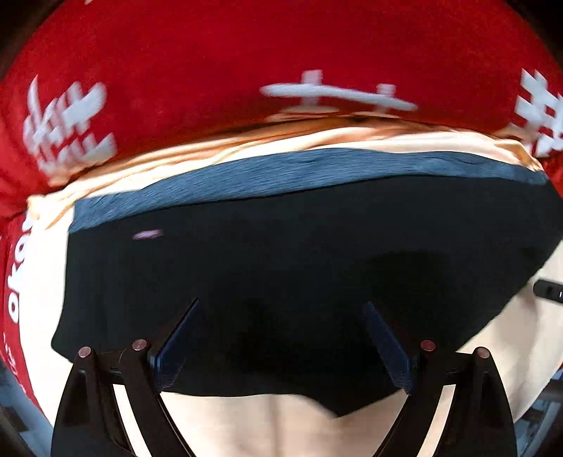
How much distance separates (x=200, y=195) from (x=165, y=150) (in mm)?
98

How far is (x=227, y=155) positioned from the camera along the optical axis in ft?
0.744

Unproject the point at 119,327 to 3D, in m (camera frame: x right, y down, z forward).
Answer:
(-0.155, 0.086, 0.151)

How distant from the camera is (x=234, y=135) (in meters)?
0.221

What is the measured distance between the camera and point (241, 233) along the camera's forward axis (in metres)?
0.178

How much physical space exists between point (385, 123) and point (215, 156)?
206 mm

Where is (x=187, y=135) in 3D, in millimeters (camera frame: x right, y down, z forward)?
(-105, -111, 204)

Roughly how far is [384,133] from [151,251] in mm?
281

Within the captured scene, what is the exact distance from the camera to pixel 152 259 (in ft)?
0.570

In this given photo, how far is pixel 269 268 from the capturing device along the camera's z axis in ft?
0.547

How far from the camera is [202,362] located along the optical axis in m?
0.145

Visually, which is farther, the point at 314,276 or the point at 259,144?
the point at 259,144

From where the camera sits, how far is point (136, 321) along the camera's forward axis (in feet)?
0.505

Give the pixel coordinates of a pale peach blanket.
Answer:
[267, 432]

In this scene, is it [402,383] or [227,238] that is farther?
[227,238]

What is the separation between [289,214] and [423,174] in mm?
151

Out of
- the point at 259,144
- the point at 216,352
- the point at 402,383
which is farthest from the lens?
the point at 259,144

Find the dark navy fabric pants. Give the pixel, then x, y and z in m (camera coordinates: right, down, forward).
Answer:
(282, 267), at (-0.001, 0.023, 0.167)

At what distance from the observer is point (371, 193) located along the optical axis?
18.3cm
